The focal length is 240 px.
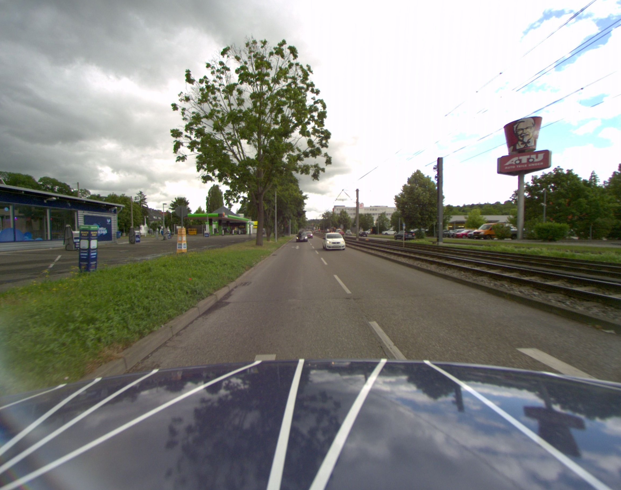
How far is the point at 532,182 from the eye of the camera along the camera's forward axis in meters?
33.1

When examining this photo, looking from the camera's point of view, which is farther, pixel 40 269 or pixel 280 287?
pixel 40 269

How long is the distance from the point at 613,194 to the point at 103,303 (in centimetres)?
5209

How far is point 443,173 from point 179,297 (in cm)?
2215

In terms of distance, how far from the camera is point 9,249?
14458 millimetres

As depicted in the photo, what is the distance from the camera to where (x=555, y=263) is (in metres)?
11.3

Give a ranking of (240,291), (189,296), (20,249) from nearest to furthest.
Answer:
1. (189,296)
2. (240,291)
3. (20,249)

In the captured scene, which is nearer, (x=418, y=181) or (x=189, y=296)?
(x=189, y=296)

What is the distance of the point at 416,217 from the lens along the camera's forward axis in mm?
40774

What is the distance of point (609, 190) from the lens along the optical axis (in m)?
32.9

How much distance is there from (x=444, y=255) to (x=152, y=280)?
15.7 m

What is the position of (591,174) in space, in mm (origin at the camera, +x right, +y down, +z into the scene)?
(33649, -8495, 30242)

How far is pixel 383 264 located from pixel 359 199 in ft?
76.7

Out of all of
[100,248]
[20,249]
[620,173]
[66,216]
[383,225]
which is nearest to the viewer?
[20,249]

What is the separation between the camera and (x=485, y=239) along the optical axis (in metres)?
33.8

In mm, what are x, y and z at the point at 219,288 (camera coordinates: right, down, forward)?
(-2527, 1197, 6634)

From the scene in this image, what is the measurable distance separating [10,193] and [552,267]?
2948 centimetres

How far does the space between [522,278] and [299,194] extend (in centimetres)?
3420

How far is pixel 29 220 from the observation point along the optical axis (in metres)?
17.9

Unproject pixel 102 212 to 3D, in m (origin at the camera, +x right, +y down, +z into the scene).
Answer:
(-19.97, -3.14, 22.50)

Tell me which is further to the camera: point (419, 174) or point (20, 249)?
point (419, 174)

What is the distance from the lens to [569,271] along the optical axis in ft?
32.4

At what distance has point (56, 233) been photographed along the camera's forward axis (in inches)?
796
